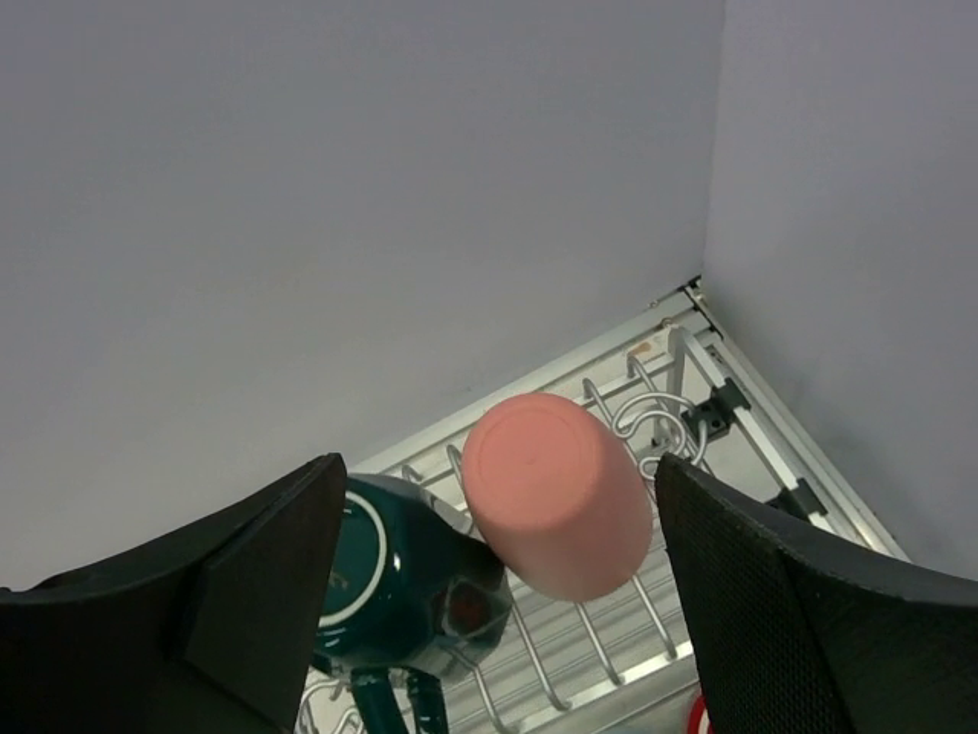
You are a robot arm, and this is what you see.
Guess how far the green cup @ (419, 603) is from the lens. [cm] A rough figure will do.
21 centimetres
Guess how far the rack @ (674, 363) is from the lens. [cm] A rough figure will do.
37 centimetres
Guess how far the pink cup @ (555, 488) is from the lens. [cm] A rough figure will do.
21 centimetres
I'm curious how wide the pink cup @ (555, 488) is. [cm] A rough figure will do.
6 centimetres
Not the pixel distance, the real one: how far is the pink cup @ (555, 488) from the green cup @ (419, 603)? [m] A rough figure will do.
0.06 metres
